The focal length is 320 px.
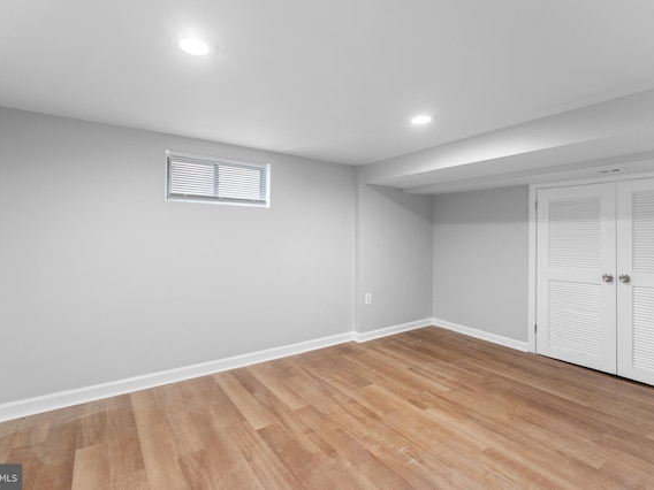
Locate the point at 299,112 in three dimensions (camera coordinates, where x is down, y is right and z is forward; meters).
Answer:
(-0.98, -0.21, 2.38)

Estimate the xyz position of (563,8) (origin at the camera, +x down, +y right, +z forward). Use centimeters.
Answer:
(-95, 95, 135)

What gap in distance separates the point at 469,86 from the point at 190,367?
315 centimetres

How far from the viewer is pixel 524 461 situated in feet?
6.46

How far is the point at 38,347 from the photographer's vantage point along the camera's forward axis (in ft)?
7.59

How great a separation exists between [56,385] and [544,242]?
4.82 m

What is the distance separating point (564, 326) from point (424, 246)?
187 cm

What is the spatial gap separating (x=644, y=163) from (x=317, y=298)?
3.16m

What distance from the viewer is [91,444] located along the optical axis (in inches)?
78.1

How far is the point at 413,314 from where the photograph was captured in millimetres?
4708

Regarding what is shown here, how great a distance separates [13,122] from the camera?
87.5 inches

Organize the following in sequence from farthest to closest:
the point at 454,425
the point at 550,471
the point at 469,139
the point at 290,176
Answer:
1. the point at 290,176
2. the point at 469,139
3. the point at 454,425
4. the point at 550,471

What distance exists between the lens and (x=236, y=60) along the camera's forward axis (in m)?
1.69

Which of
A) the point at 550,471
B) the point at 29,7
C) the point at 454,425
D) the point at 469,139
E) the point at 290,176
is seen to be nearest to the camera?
the point at 29,7

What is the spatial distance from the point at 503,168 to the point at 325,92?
1.96m

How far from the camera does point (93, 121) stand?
8.23ft

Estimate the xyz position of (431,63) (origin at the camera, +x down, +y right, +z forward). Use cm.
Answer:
(-97, 55, 177)

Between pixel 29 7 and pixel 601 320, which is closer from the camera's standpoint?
pixel 29 7

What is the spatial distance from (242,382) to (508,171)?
324 cm

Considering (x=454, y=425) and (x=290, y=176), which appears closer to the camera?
(x=454, y=425)

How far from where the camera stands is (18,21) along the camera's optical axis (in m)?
1.35

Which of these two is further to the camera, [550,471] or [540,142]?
[540,142]

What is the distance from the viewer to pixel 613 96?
6.99ft
